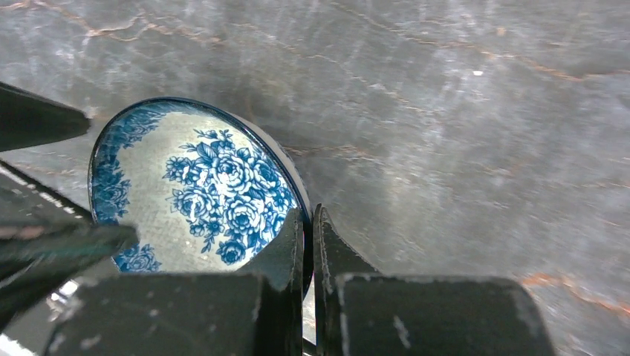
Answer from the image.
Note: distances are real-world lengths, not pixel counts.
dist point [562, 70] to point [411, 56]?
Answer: Approximately 8.0 centimeters.
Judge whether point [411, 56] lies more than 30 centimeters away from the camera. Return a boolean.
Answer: False
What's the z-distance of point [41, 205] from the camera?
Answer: Approximately 22.4 centimeters.
